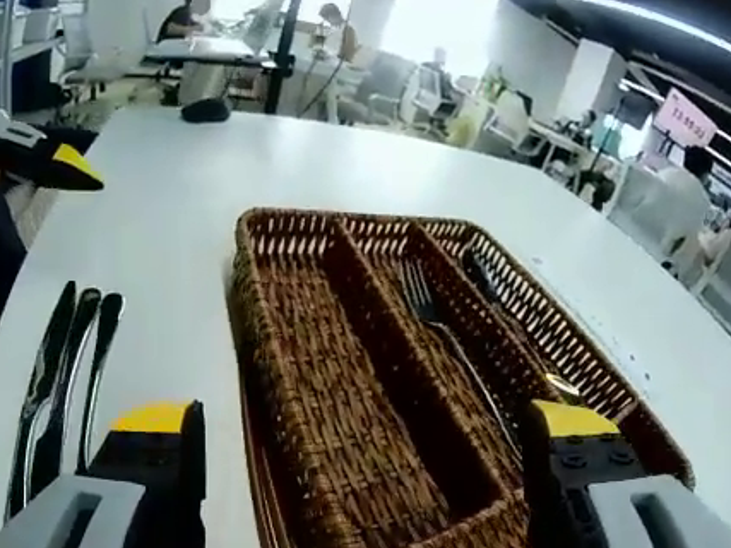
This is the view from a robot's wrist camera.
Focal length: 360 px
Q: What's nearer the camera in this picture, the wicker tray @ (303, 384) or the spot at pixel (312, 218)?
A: wicker tray @ (303, 384)
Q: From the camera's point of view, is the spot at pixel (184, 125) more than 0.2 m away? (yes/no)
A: yes
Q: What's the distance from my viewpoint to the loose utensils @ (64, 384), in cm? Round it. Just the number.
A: 15
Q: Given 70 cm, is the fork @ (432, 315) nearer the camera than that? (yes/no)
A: yes
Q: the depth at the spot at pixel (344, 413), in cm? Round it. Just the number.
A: 21
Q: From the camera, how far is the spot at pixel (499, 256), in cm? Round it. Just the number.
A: 35
